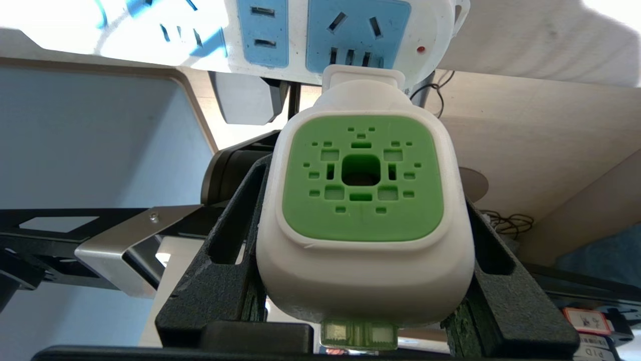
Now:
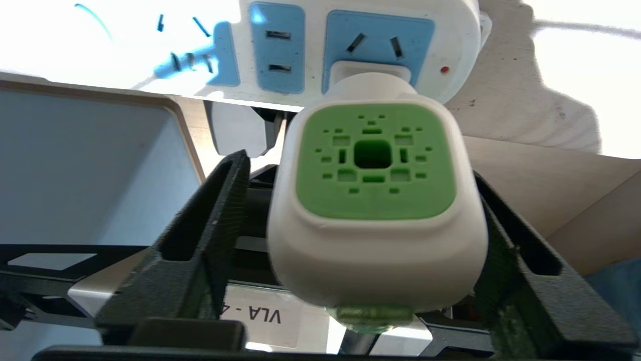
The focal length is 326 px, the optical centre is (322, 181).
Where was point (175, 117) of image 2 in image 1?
[182, 87]
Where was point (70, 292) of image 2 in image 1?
[77, 252]
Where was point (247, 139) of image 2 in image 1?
[253, 106]
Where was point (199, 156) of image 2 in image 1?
[209, 127]
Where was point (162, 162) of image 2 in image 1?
[173, 133]
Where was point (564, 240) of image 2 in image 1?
[586, 202]
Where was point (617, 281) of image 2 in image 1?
out of view
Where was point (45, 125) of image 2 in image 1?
[57, 101]
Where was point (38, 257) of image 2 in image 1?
[45, 221]
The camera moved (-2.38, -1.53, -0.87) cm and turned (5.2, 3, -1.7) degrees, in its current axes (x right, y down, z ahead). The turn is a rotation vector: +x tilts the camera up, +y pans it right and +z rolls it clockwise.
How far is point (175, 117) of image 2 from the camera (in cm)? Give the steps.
In image 1: (182, 87)
Lens distortion: small
With the camera's turn undone = (182, 87) rotated by (-5.2, -3, 1.7) degrees = (167, 112)
Parallax in x = 167 − 175 = -8 px, too small to triangulate
Estimated depth ≈ 122.3 cm
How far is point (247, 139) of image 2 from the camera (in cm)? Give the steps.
In image 1: (253, 106)
Lens distortion: small
With the camera's turn undone = (253, 106) rotated by (-5.2, -3, 1.7) degrees = (238, 134)
Parallax in x = 238 − 247 = -9 px, too small to triangulate
Estimated depth ≈ 95.1 cm
